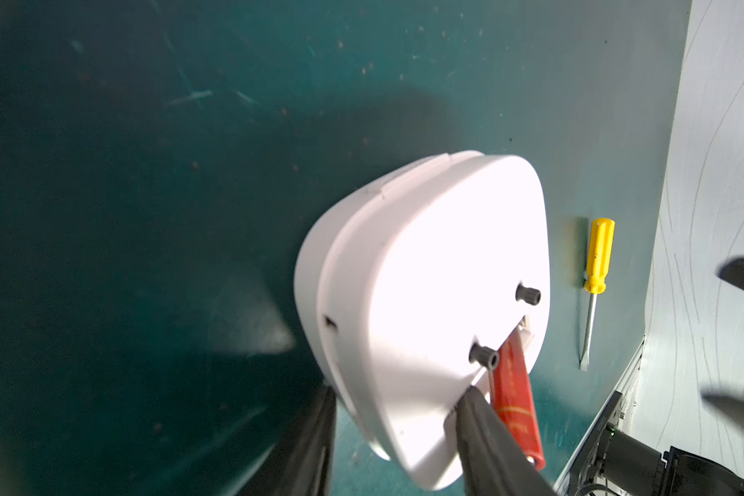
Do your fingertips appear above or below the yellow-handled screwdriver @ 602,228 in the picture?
below
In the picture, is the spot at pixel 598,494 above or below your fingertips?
below
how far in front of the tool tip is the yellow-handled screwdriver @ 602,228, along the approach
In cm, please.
16.2
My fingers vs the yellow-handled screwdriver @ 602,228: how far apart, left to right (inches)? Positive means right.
+7.1
